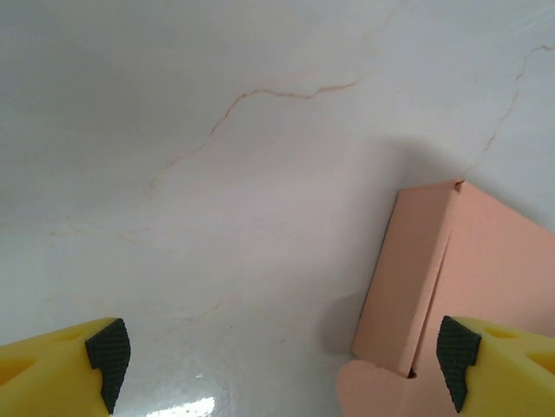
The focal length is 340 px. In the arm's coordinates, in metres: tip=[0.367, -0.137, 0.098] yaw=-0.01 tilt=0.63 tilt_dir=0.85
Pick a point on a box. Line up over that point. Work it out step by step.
Box: pixel (461, 255)
Where the gripper would land: (214, 283)
Offset right in the image ≈ 0.119 m
Offset up in the image ≈ 0.010 m
Image right, in the arm's axes = (cos(yaw), sin(yaw)) = (cos(-0.01), sin(-0.01)) = (1.000, -0.010)
Image up, in the arm's axes = (-sin(yaw), cos(yaw)) = (0.010, 1.000)
Move = offset right × image right + offset up × image up = 0.119 × (1.000, -0.010) + 0.010 × (0.010, 1.000) = (0.119, 0.009) m
Goal = tip + move = (0.367, -0.137) + (0.119, 0.009) = (0.486, -0.128) m
Length of the move = √(0.119² + 0.009²) = 0.119 m
Lined up to begin with (within 0.02 m)? 0.119 ≥ 0.02, so no
